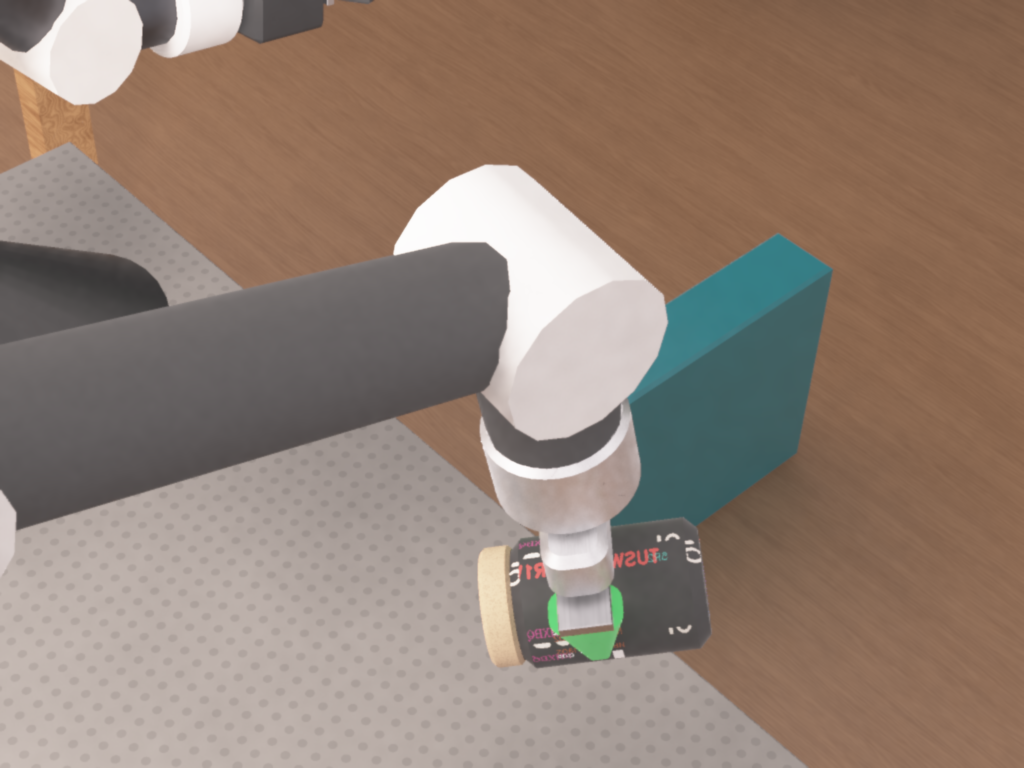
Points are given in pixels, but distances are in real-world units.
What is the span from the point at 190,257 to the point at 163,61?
1425 mm

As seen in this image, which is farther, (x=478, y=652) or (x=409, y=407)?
(x=478, y=652)

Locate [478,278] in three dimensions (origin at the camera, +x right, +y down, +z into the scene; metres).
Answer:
(-0.012, -0.039, 0.687)

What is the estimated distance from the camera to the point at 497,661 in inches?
34.26

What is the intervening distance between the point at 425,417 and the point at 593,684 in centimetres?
112.7

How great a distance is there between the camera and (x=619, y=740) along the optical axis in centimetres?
101.4

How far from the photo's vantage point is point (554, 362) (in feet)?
2.284

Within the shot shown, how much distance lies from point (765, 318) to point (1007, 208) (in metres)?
0.720

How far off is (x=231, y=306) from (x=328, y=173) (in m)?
1.858

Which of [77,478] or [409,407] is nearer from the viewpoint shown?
[77,478]

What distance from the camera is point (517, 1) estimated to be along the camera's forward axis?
276.7 centimetres

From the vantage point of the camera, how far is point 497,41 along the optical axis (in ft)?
8.832

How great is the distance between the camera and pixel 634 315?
709 mm

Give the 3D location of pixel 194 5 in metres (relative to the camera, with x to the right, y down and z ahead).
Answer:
(-0.195, -0.232, 1.131)

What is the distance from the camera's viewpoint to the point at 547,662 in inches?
34.19

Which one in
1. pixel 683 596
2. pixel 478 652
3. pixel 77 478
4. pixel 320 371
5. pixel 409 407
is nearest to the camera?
pixel 77 478

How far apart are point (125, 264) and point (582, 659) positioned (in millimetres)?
283

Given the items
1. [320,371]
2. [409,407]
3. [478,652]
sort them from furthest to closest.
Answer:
[478,652], [409,407], [320,371]

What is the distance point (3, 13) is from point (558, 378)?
0.484m

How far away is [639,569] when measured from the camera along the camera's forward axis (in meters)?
0.850

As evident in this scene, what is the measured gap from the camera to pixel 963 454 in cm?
213.0

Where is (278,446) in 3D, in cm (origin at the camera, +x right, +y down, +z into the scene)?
(-8.1, 2.2, 64.1)
